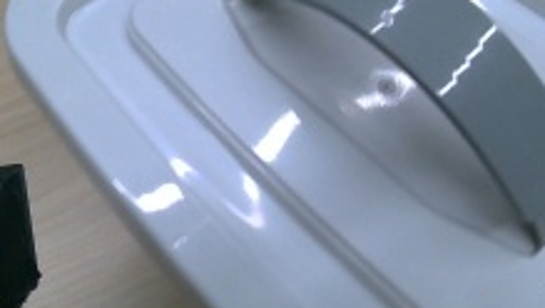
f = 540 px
the white box located at (369, 185) compared to point (3, 108), nearer:
the white box located at (369, 185)
dist point (533, 115) to the white box located at (369, 185):
0.046 m
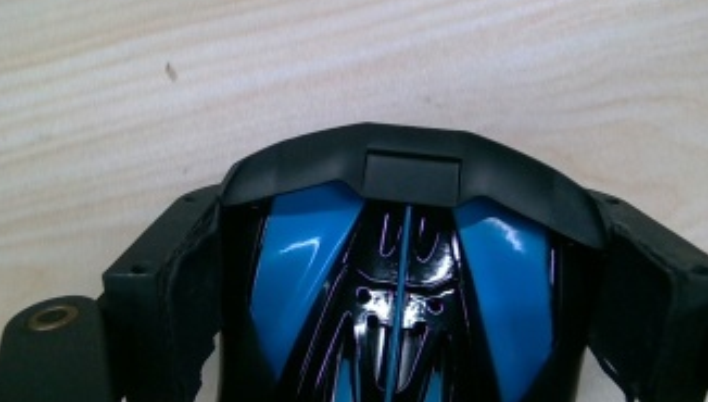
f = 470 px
the glossy black-and-blue toy car located at (400, 313) compared to point (239, 14), nearer:
the glossy black-and-blue toy car located at (400, 313)
dist point (239, 14) to the glossy black-and-blue toy car located at (400, 313):
0.099 m
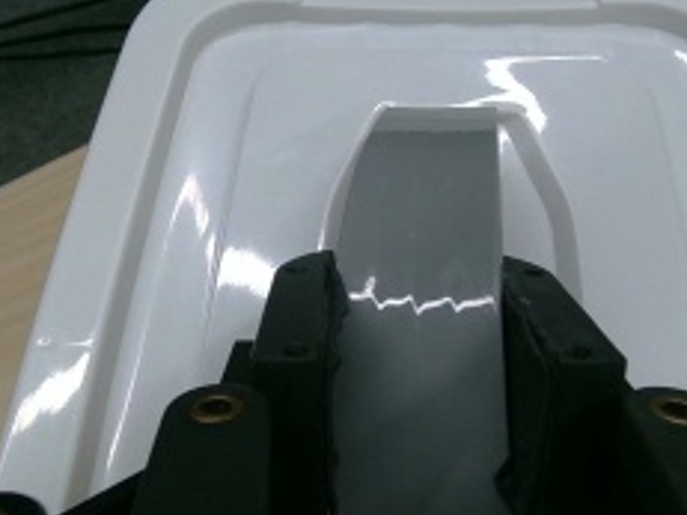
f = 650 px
the grey handle located at (423, 367) compared to point (614, 78), nearer:
the grey handle located at (423, 367)
dist the grey handle located at (423, 367) to point (629, 305):
0.085 m
